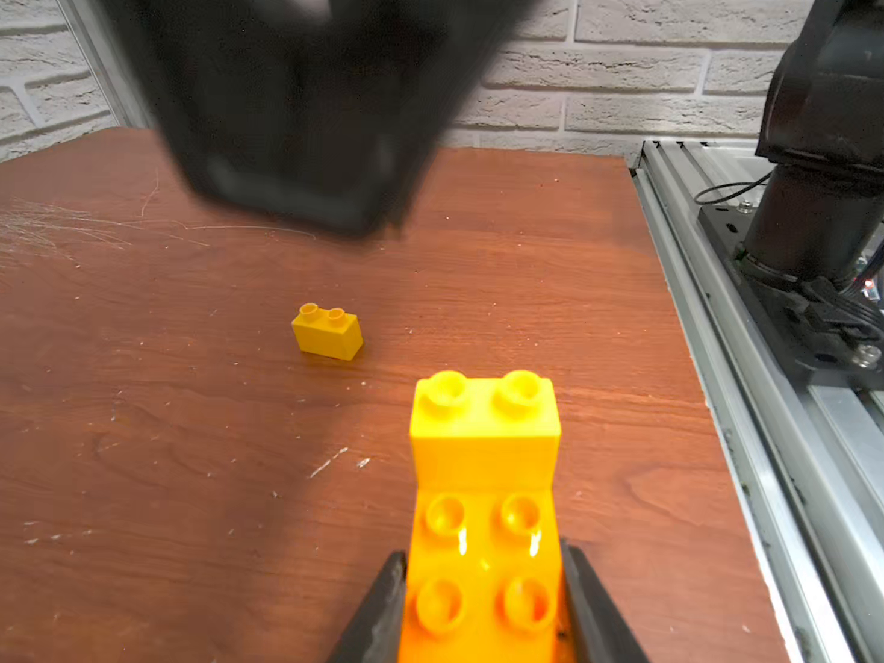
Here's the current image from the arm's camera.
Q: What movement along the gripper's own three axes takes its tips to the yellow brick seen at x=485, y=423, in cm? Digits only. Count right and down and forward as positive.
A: [-0.1, -3.5, 0.4]
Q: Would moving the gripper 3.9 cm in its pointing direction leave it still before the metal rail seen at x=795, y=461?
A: Yes.
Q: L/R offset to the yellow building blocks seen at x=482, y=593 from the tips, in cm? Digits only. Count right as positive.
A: -0.1
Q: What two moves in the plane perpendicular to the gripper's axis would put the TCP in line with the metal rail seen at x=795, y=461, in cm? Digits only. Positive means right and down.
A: [14.0, 4.3]
